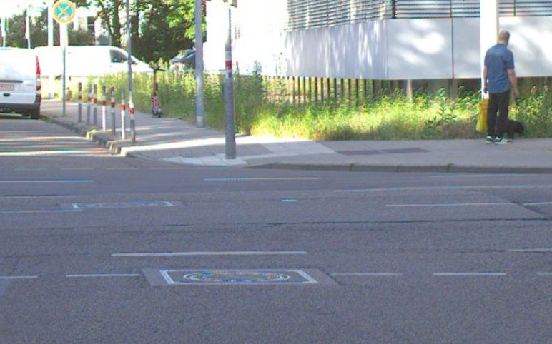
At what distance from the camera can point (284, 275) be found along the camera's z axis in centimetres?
1709

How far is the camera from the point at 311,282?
1648 cm

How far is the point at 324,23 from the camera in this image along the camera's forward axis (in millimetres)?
62355

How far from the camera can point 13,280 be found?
16.7 meters

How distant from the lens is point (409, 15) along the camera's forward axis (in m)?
47.4

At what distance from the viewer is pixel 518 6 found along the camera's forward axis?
43.1 m

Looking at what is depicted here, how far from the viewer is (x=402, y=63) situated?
4800 centimetres

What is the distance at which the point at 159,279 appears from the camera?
16631 mm

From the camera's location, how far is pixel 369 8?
53609mm
